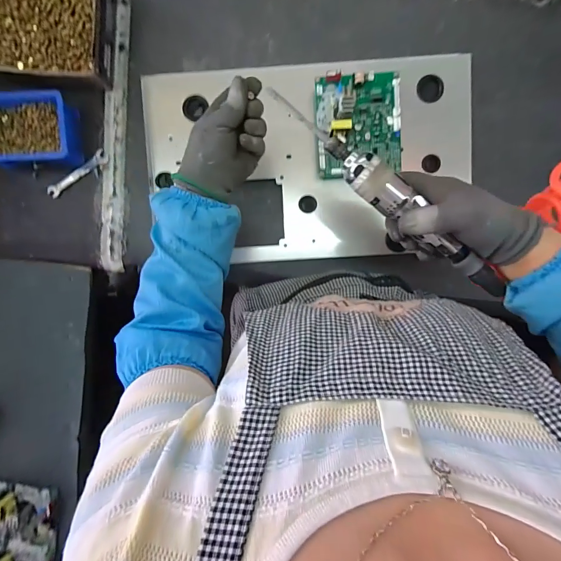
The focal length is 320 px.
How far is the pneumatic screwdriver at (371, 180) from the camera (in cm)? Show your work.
Edges: (272, 89), (500, 297)
Real span parallel to the image plane ~ 32.8 cm
Apparent span = sqrt((500 - 272)**2 + (297 - 89)**2) = 309 px
Depth = focal length * real span / apparent span = 320 * 32.8 / 309 = 34.0 cm
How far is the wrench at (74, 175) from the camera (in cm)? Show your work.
Edges: (49, 196), (105, 154)
Real span parallel to the image plane ~ 11.8 cm
Apparent span = sqrt((105 - 49)**2 + (196 - 154)**2) = 70 px
Depth = focal length * real span / apparent span = 320 * 11.8 / 70 = 53.9 cm
